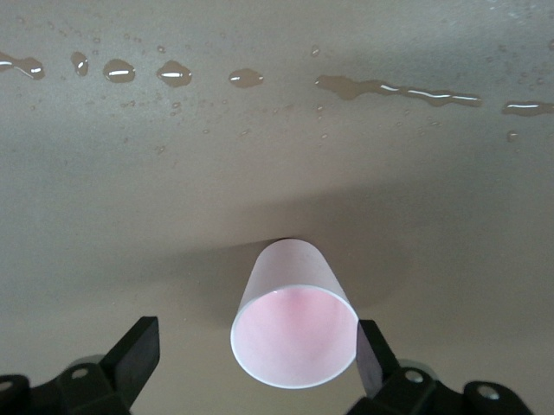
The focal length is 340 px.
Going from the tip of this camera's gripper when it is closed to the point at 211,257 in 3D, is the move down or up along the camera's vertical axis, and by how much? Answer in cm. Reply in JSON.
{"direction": "up", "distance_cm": 2.5}

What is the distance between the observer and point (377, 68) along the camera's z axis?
8.69 inches

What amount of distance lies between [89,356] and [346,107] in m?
0.302

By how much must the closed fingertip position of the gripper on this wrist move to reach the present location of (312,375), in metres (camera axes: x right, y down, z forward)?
(0.032, 0.045, 0.053)

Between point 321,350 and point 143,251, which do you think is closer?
point 321,350

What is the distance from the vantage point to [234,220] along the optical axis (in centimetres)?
25.9

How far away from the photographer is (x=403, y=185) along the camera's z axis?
251 mm

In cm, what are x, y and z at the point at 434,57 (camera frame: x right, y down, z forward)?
(10.2, -10.1, 21.8)

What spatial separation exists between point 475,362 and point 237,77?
0.328 metres

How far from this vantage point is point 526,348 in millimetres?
309

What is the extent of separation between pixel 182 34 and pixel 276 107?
7.5 cm

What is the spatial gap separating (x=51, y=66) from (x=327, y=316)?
253 millimetres

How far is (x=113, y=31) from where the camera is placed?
0.211 m

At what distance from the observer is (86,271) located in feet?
0.900

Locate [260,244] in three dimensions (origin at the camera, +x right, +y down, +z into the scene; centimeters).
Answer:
(-1.5, 2.6, 26.7)

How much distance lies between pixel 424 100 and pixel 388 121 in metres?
0.027

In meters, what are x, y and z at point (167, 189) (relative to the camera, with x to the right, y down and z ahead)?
(-0.084, -0.016, 0.250)

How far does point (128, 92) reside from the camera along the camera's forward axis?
0.738ft

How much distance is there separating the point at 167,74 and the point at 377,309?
24.7 centimetres

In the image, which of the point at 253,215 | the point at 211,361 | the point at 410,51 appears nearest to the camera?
the point at 410,51

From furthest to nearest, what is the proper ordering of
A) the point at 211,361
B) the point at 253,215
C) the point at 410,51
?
the point at 211,361 > the point at 253,215 > the point at 410,51

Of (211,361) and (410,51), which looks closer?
(410,51)

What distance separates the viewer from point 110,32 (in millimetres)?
212

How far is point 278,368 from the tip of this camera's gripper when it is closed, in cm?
7.2

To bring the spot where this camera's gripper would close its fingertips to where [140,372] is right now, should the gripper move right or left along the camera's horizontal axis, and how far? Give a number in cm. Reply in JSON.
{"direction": "left", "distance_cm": 4.5}

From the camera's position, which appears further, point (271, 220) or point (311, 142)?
point (271, 220)

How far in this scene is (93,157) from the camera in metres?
0.241
